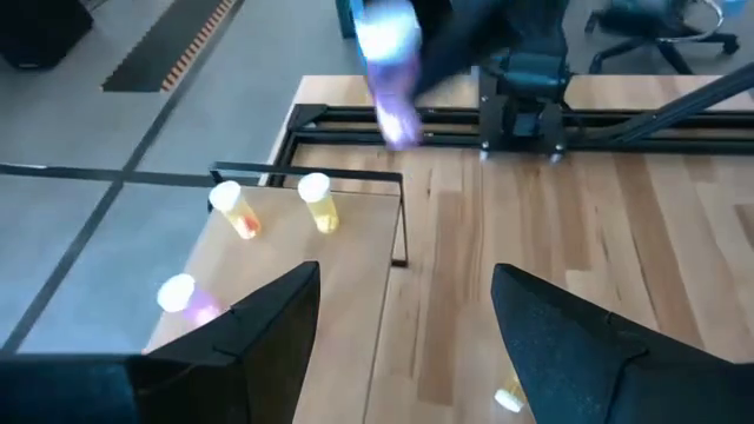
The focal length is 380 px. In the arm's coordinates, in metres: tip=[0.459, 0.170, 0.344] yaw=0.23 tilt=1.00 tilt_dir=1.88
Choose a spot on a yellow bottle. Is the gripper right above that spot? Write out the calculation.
Yellow bottle: pixel (315, 194)
Where the gripper would land: below the image
Error right in the image ≈ -0.084 m
Error up in the image ≈ 0.157 m
Image right, in the arm's axes = (cos(yaw), sin(yaw)) = (cos(0.23), sin(0.23)) = (0.974, 0.228)
Image up, in the arm's axes = (-sin(yaw), cos(yaw)) = (-0.228, 0.974)
Move = error right × image right + error up × image up = -0.084 × (0.974, 0.228) + 0.157 × (-0.228, 0.974) = (-0.118, 0.134) m
Goal = tip + move = (0.459, 0.170) + (-0.118, 0.134) = (0.341, 0.304) m
Length of the move = √((-0.118)² + 0.134²) = 0.179 m
Lined up (within 0.02 m)? 0.179 ≥ 0.02, so no
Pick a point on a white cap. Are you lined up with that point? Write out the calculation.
White cap: pixel (177, 290)
Where the gripper would land: below the image
Error right in the image ≈ -0.183 m
Error up in the image ≈ 0.076 m
Image right, in the arm's axes = (cos(yaw), sin(yaw)) = (cos(0.23), sin(0.23)) = (0.974, 0.228)
Image up, in the arm's axes = (-sin(yaw), cos(yaw)) = (-0.228, 0.974)
Move = error right × image right + error up × image up = -0.183 × (0.974, 0.228) + 0.076 × (-0.228, 0.974) = (-0.196, 0.032) m
Goal = tip + move = (0.459, 0.170) + (-0.196, 0.032) = (0.263, 0.202) m
Length of the move = √((-0.196)² + 0.032²) = 0.199 m
Lined up (within 0.02 m)? 0.199 ≥ 0.02, so no
